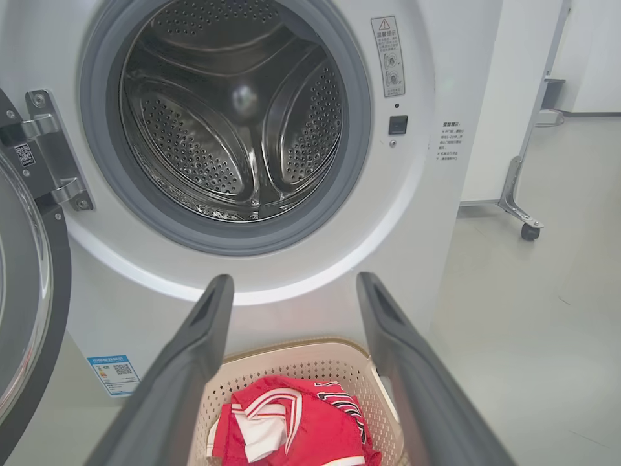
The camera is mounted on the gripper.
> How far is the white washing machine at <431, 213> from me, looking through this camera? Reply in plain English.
The white washing machine at <431, 213> sits about 44.7 centimeters away.
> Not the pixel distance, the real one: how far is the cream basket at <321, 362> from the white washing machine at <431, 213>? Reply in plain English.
30.5 centimeters or so.
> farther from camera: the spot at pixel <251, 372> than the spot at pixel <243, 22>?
Yes
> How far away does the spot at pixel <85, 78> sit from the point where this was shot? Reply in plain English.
Looks like 32.7 centimeters.
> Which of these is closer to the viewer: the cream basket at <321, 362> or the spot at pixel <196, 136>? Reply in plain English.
Closer: the spot at pixel <196, 136>
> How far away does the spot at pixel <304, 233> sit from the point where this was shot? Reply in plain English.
The depth is 44.8 centimeters.
